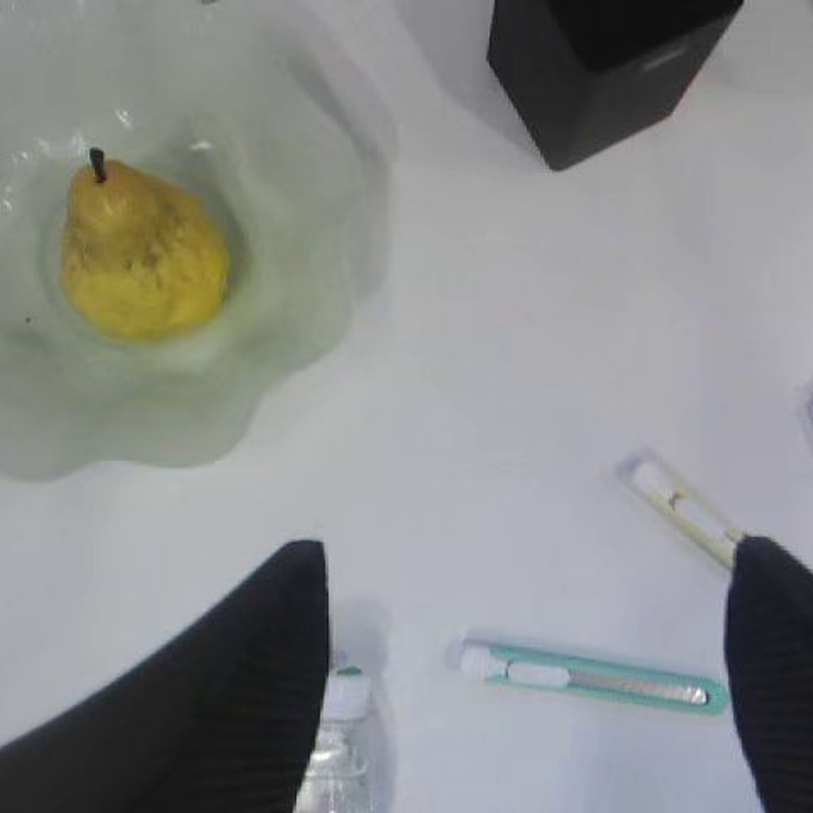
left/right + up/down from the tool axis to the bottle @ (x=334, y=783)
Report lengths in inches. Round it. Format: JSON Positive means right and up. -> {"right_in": -3, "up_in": -9}
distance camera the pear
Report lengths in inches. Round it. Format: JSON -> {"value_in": 13}
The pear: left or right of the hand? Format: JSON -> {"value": "left"}
